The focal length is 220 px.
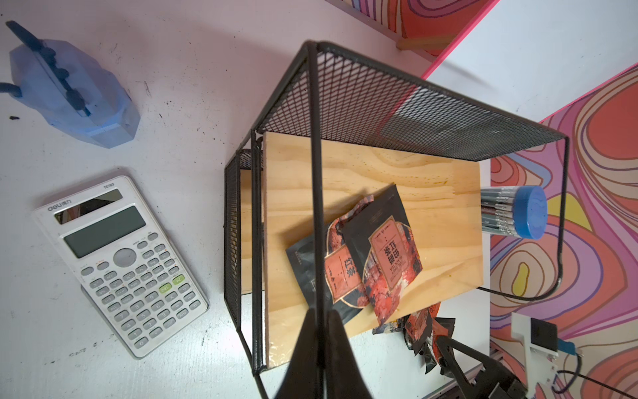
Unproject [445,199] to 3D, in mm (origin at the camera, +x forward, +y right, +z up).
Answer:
(250, 142, -3)

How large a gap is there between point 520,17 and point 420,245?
0.781 ft

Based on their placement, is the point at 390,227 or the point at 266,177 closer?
the point at 266,177

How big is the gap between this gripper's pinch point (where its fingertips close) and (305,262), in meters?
0.065

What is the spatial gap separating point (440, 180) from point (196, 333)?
0.333m

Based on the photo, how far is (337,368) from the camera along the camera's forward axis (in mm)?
63

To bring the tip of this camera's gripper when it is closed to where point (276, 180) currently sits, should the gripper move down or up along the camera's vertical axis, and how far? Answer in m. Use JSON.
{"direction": "up", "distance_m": 0.061}

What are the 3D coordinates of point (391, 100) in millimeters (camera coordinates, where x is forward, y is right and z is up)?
(121, 40, 49)

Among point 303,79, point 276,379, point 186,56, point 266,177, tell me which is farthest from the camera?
point 276,379

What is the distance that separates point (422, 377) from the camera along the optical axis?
469 millimetres

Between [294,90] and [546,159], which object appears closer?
[294,90]

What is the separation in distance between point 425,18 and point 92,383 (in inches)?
28.41

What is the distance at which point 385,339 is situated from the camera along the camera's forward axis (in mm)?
420

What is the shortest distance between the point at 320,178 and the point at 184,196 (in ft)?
0.831

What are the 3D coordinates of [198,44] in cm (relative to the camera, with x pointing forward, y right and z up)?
(28.0, -15.2, 17.9)

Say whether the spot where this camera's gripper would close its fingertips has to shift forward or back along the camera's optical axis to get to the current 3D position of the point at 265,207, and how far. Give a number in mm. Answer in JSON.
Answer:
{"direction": "forward", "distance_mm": 54}

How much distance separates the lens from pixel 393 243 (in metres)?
0.199

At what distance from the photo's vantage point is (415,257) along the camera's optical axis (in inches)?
8.37

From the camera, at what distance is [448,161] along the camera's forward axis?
254 millimetres

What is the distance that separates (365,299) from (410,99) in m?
0.143

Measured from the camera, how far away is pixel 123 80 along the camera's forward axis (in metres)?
0.244

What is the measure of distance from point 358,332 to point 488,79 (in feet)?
1.099

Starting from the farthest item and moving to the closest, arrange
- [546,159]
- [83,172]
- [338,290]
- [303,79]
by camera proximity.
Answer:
[546,159] > [83,172] > [338,290] > [303,79]

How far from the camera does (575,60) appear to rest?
28.5 centimetres

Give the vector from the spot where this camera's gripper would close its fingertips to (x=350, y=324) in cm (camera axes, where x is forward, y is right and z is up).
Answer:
(8.2, 2.5, -4.5)

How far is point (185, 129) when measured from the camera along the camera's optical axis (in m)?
0.272

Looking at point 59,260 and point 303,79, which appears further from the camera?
point 59,260
